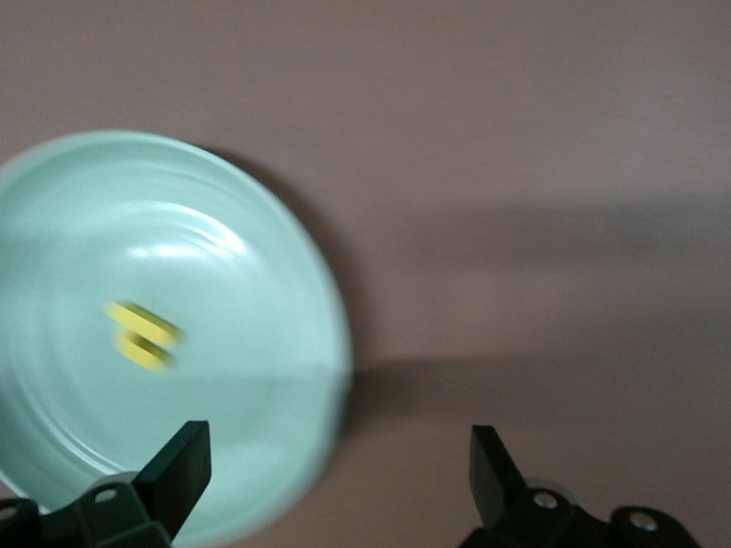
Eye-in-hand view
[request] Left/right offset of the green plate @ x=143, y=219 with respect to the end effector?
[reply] 0.101 metres to the left.
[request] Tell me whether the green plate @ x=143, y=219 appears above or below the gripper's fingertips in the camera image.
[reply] Above.
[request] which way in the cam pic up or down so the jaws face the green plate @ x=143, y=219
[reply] Up.
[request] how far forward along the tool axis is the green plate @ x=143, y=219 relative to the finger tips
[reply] About 0.061 metres.
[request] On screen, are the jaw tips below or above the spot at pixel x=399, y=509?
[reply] Above.
